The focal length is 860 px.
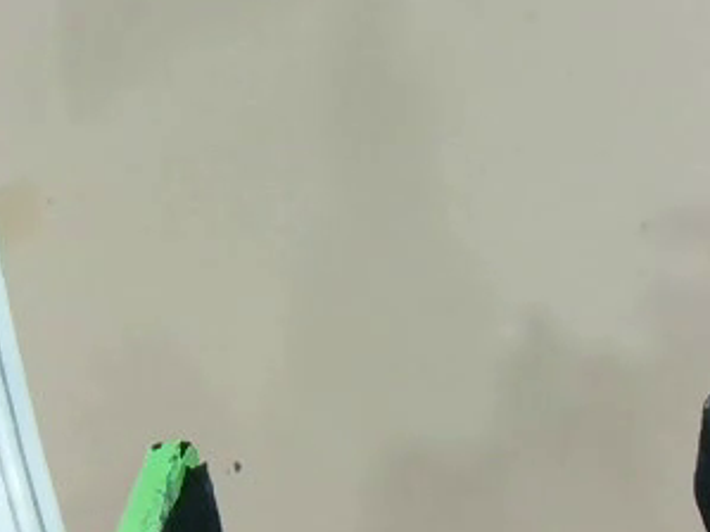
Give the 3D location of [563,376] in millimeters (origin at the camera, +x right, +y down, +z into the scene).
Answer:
(107, 57, 432)

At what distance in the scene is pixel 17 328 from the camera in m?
0.54

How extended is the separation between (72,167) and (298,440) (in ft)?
0.74

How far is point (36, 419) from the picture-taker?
532 mm

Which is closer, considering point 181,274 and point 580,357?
point 580,357

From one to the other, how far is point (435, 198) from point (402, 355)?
0.09 m

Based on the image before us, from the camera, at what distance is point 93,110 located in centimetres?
52.6

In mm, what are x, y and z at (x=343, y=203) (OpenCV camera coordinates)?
(-7, -34, 472)

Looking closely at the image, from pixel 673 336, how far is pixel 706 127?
4.26 inches

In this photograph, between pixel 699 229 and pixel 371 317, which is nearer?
pixel 699 229

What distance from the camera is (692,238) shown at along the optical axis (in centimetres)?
41.5

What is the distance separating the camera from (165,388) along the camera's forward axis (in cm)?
50.2

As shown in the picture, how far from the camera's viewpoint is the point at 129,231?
51.4cm

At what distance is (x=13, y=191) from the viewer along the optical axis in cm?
54.4

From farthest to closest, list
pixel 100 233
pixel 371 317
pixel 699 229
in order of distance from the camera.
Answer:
pixel 100 233 → pixel 371 317 → pixel 699 229

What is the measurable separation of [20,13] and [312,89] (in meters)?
0.23

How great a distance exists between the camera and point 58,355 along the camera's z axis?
0.53 m

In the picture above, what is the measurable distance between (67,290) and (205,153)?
0.420 feet

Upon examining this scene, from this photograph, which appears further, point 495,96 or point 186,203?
point 186,203

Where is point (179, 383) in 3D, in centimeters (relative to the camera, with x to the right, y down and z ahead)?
(-10.3, 7.0, 50.0)

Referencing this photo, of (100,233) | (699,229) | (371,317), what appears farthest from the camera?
(100,233)

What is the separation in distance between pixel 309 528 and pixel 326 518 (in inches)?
0.47

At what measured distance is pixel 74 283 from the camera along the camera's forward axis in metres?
0.53
